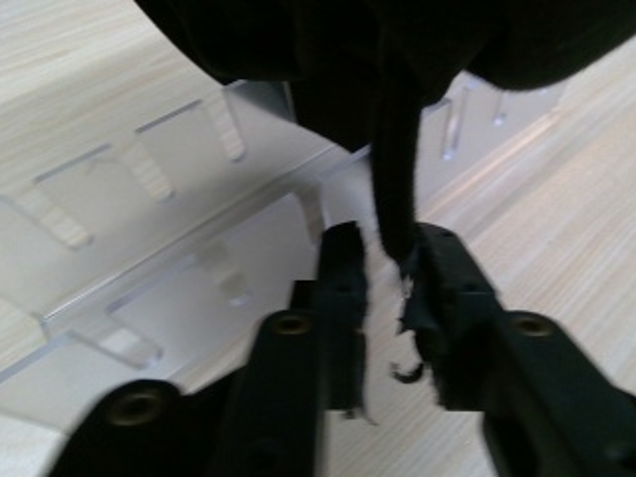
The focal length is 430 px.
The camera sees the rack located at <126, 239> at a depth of 200 mm.
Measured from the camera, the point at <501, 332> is 69 mm away.
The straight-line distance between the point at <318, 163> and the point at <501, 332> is 187 mm.
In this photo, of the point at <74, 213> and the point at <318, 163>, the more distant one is the point at <318, 163>.
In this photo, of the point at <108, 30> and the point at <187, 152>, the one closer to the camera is the point at <187, 152>.
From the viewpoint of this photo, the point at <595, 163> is 235 mm away.
